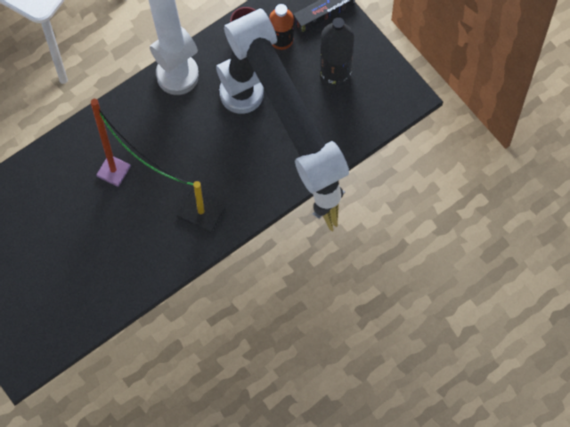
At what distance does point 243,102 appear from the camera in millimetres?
4173

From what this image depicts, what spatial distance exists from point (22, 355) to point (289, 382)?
1.063 meters

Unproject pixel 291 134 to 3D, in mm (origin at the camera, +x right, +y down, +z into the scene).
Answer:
(16, -192, 3665)

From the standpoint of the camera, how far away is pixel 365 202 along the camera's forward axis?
16.241ft

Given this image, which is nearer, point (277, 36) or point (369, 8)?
point (277, 36)

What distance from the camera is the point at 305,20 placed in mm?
4265

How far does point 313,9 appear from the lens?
4278mm

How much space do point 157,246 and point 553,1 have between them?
126.6cm

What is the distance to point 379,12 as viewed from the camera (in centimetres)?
521.1

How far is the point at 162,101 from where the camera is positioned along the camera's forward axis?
421.4 cm

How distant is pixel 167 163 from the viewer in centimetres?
414.5

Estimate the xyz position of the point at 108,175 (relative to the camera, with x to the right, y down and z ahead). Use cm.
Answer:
(-48.3, -10.3, 411.6)

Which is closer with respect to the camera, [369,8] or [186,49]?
[186,49]

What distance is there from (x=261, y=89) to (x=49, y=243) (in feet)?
2.368

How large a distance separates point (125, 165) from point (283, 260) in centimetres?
91.1

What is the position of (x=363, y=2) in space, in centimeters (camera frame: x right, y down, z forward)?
(27.3, -73.3, 522.6)

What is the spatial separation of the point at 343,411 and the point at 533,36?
129.6cm

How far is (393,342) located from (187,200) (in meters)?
1.017

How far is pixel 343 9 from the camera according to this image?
4.310 meters

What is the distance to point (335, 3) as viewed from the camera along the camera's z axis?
4285 millimetres
